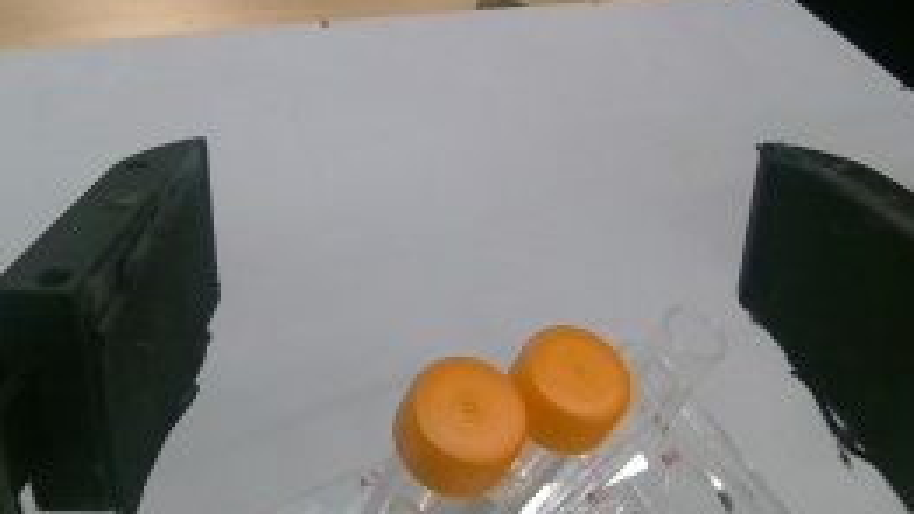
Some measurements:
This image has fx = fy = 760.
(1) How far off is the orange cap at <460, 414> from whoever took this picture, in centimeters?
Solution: ~12.5 cm
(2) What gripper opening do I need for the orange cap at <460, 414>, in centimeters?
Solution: ~2.0 cm
